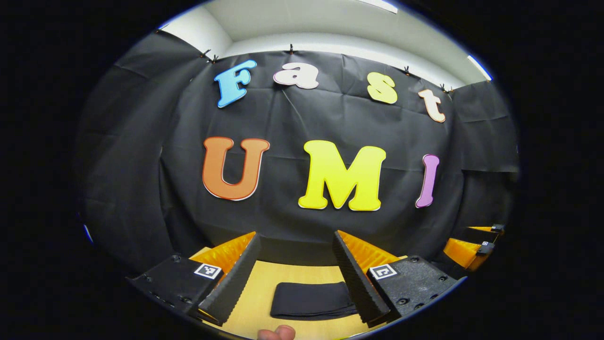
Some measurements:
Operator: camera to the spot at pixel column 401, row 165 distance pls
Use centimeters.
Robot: Roughly 54.7 centimeters from the viewpoint.
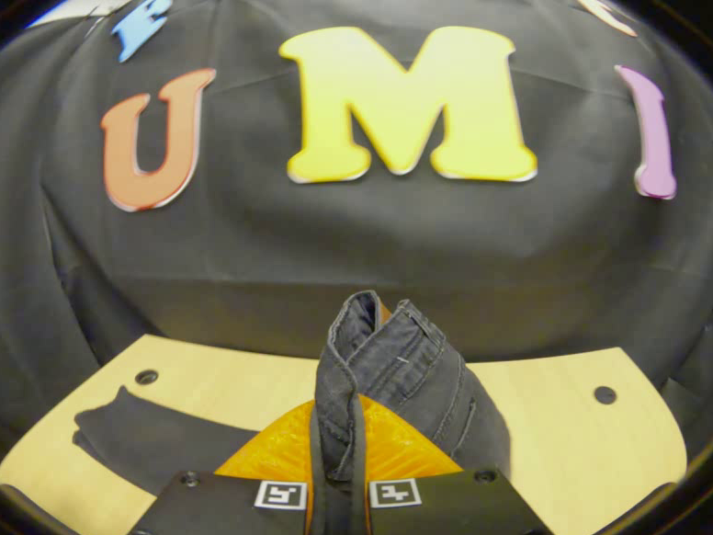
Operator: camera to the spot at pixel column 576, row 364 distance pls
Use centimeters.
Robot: Roughly 43.5 centimeters from the viewpoint.
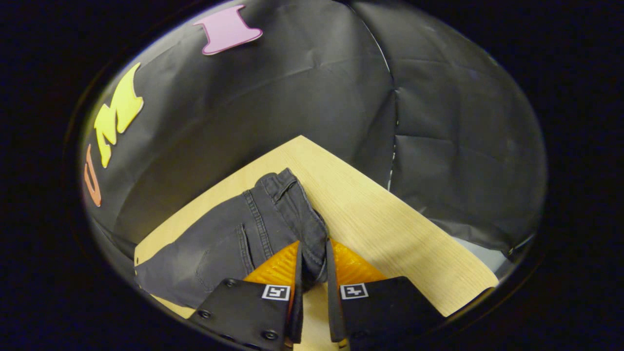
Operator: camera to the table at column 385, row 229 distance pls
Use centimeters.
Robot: Roughly 13.2 centimeters from the viewpoint.
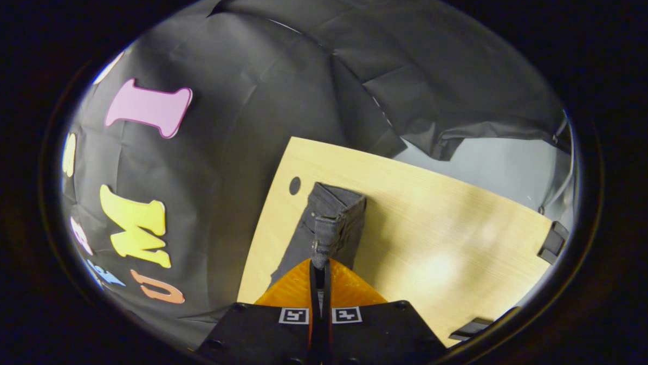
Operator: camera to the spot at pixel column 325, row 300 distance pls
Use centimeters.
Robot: Roughly 7.4 centimeters from the viewpoint.
